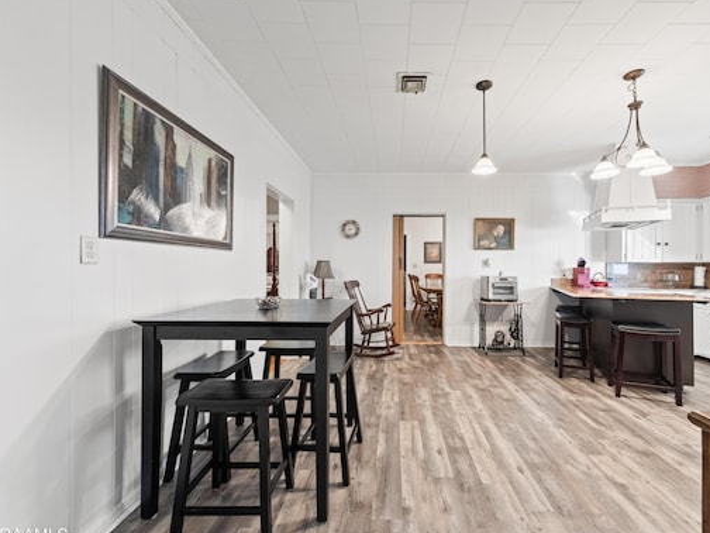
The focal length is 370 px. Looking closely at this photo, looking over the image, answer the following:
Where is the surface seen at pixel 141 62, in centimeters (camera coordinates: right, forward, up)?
(-104, 193, 101)

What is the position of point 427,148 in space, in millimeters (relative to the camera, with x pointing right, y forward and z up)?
(883, 4269, 1400)

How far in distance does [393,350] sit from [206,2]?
14.0 ft

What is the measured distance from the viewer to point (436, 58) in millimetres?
2416

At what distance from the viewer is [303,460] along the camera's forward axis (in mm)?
2327

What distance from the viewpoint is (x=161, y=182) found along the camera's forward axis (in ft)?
6.74

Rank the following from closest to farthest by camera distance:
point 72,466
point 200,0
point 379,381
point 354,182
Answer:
point 72,466 → point 200,0 → point 379,381 → point 354,182

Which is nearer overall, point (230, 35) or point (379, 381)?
point (230, 35)

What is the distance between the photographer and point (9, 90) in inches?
51.2

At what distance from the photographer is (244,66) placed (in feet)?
8.74

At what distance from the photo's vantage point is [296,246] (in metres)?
4.92

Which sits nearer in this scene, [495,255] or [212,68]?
[212,68]

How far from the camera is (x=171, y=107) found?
7.13 ft

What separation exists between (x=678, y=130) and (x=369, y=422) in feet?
13.7

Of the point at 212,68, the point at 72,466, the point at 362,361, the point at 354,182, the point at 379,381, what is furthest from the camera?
the point at 354,182

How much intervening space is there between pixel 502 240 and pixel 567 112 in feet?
7.76

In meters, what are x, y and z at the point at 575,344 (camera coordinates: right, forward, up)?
(2.83, 4.43, -1.00)

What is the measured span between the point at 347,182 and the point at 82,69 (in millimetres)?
4096

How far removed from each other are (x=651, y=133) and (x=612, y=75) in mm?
1631

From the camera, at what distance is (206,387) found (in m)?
1.81

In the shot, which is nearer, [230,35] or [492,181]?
[230,35]

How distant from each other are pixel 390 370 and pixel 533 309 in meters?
2.46

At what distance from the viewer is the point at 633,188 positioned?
12.2 feet
